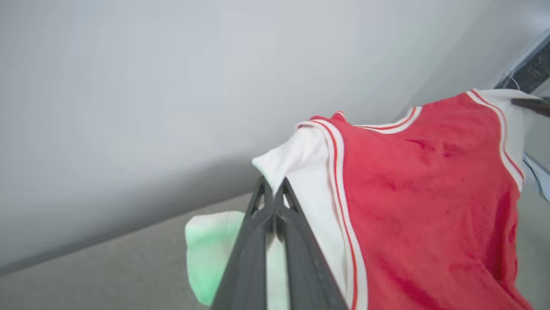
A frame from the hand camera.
- the spot at pixel (125,277) camera distance: 8.1 in.
- the spot at pixel (136,295) camera distance: 7.7 in.
- the spot at pixel (81,273) camera distance: 7.9 in.
- the spot at pixel (104,272) camera distance: 8.0 in.
- the spot at pixel (53,293) camera distance: 7.2 in.
